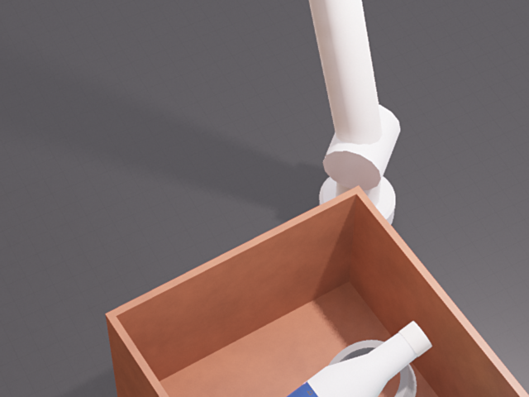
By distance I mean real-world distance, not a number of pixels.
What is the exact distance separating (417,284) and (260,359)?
215 mm

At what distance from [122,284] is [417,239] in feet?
1.117

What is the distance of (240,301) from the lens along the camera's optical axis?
167.7 cm

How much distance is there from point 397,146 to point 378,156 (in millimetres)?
201

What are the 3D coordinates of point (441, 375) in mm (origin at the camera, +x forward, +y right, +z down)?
(1661, 186, 186)

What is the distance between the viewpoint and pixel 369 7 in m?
2.033

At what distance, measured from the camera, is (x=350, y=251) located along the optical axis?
173.1cm

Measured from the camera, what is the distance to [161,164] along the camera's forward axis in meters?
1.883

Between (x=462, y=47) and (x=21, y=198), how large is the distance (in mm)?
583

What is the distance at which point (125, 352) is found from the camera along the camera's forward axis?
1558 millimetres

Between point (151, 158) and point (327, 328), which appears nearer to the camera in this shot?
point (327, 328)

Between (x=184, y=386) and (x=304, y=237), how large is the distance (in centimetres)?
21.1

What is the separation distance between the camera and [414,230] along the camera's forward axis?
5.996 ft

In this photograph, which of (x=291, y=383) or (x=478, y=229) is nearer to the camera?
(x=291, y=383)

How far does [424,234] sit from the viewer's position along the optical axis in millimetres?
1824

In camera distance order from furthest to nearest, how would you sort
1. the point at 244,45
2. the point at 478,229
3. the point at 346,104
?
1. the point at 244,45
2. the point at 478,229
3. the point at 346,104

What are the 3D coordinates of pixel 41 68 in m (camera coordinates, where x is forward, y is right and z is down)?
(1.970, -0.277, -0.162)

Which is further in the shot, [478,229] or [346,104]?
[478,229]

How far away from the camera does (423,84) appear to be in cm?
195.6

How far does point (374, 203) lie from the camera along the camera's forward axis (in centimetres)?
179.4

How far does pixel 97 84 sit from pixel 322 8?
0.488 meters

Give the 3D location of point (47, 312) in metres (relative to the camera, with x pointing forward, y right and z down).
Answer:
(1.761, -0.241, 0.126)

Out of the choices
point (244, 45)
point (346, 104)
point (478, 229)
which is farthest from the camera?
point (244, 45)
